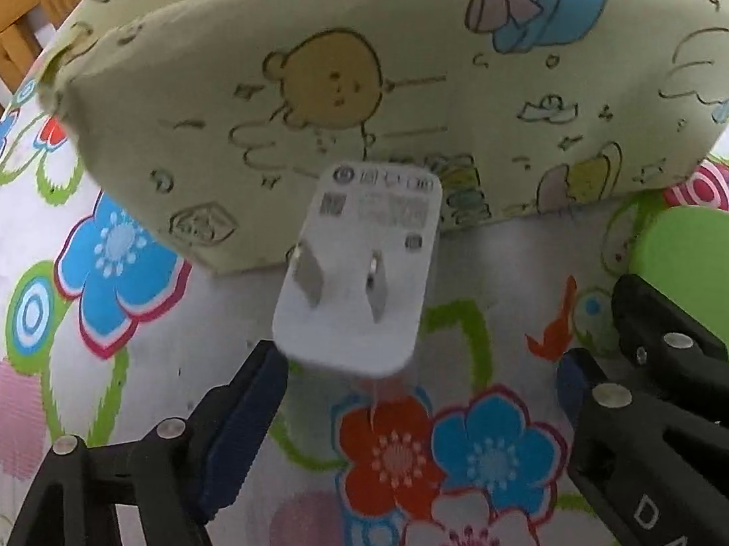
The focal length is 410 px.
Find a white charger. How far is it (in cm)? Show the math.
Location: (357, 277)
Endpoints: (292, 251), (428, 279)
Apparent size = sqrt((428 - 292)^2 + (279 - 251)^2) = 139 px
Actual size ≈ 2.7 cm
Distance from the camera = focal length * actual size / apparent size = 410 * 2.7 / 139 = 8.0 cm
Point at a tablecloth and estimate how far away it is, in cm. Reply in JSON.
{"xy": [480, 442], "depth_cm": 10.9}
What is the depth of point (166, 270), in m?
0.135
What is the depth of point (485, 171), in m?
0.105
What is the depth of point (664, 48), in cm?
7.4
